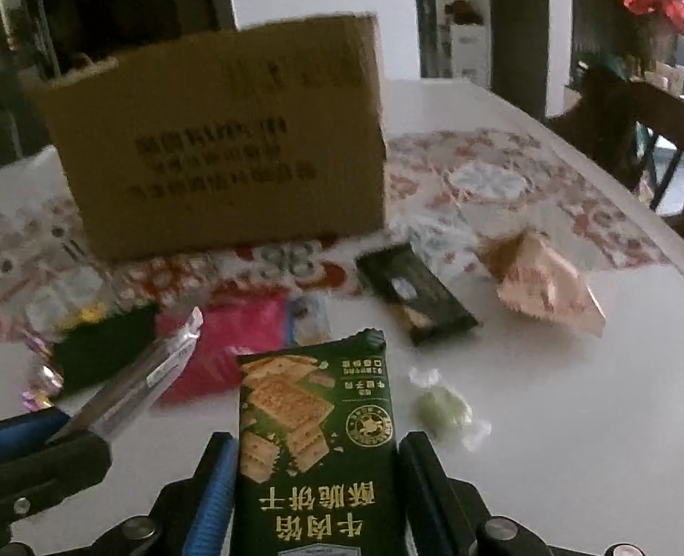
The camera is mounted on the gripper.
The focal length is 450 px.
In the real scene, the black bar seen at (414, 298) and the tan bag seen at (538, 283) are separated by 2.8 inches, point to point.
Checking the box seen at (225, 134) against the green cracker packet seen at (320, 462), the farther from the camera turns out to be the box.
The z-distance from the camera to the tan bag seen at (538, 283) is 8.5 inches.
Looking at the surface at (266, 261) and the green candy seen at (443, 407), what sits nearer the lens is the green candy seen at (443, 407).
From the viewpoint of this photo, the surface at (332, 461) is 4.2 inches away.
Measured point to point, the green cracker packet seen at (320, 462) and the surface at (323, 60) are 8.8 inches apart.
